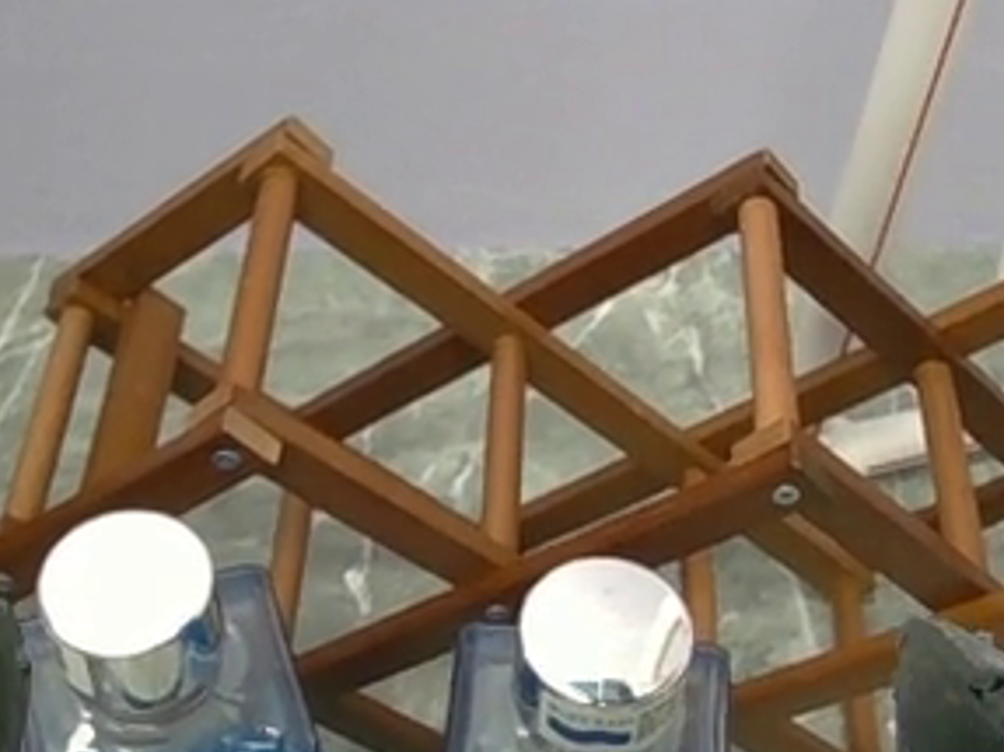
Prompt: If every pixel's x is replaced by image width minus x, does the silver cap at (x=124, y=575) then sit to the right or left of the bottle at (x=589, y=687)?
Response: right

Prompt: If the photo were cut vertically halfway between the bottle at (x=589, y=687) and the silver cap at (x=124, y=575), would the silver cap at (x=124, y=575) be on the right or left piece?
Response: left

